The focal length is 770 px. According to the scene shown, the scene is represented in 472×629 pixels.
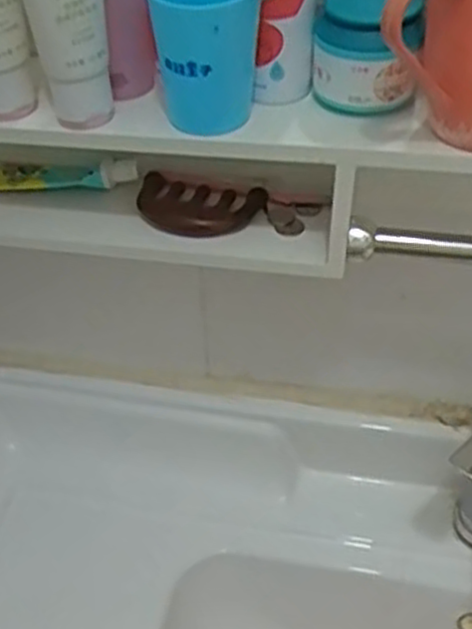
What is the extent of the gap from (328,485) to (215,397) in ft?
0.452

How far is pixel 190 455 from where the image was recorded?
763 mm

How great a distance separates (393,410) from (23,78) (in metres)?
0.434

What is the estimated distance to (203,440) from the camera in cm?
76.3

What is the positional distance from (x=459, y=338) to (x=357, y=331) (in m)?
0.084

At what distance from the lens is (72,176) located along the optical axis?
58.6 cm

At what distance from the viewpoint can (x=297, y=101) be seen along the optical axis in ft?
1.621

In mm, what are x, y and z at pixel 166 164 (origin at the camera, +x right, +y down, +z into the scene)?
(-53, -112, 587)

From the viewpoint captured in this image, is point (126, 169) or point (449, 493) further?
point (449, 493)

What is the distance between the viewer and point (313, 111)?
48.6 cm

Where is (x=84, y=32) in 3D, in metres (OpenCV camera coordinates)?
(-0.087, -0.159, 0.440)

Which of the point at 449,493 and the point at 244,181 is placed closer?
the point at 244,181

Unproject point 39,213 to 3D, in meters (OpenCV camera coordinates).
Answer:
(-0.150, -0.076, 0.579)

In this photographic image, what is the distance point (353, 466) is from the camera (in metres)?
0.743

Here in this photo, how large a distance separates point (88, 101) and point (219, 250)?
5.29 inches

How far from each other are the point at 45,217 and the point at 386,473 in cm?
40.2

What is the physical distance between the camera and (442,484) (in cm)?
73.8

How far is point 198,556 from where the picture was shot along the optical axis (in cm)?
73.5

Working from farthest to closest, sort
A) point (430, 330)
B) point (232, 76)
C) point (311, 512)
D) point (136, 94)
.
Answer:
1. point (311, 512)
2. point (430, 330)
3. point (136, 94)
4. point (232, 76)

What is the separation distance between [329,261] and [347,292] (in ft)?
0.533

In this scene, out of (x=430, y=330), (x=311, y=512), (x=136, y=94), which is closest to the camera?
(x=136, y=94)

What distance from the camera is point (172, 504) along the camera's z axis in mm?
759

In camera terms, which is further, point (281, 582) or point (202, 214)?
point (281, 582)
